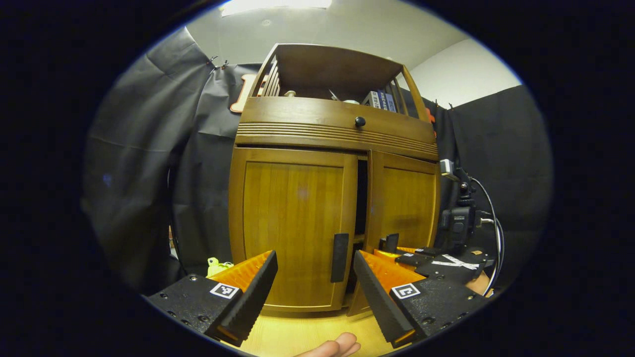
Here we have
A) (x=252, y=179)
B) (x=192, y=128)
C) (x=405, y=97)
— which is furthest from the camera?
(x=405, y=97)

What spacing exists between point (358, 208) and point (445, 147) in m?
1.02

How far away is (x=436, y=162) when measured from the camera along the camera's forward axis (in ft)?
1.22

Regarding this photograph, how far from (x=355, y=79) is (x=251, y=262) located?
0.89 meters

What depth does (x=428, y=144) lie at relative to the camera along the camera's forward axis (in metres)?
0.37

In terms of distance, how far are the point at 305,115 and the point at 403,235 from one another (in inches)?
14.89

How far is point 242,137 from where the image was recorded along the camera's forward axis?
306mm

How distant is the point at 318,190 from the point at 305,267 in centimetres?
20.0

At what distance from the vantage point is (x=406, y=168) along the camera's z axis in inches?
11.92

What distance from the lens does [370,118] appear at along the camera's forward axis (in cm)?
35.3

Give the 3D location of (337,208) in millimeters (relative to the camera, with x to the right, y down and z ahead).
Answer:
(41, 64, 323)

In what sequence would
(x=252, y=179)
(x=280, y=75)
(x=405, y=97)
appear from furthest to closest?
(x=405, y=97) > (x=280, y=75) > (x=252, y=179)

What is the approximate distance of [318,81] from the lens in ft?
2.22

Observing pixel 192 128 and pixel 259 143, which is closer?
pixel 259 143

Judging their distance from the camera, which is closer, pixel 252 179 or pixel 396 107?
pixel 252 179

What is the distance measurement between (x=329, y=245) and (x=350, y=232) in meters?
0.05

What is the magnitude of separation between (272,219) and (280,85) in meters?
0.79

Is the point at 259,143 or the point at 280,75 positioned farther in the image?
the point at 280,75

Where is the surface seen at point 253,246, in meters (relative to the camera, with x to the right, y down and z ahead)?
(-0.136, 0.159, 0.291)

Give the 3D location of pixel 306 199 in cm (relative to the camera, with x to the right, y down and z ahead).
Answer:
(-2.1, 4.2, 31.6)

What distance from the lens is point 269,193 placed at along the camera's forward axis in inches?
12.07

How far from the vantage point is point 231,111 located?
26.61 inches

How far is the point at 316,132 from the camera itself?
1.081 feet
